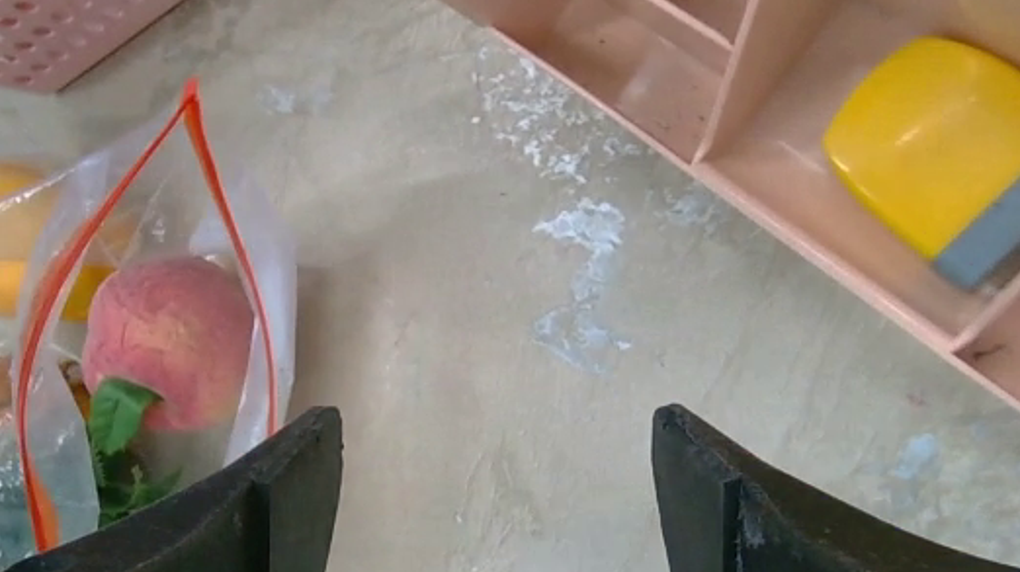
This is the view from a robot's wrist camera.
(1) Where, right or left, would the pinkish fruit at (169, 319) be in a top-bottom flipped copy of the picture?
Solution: left
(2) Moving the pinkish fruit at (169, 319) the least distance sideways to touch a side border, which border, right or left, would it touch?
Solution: left
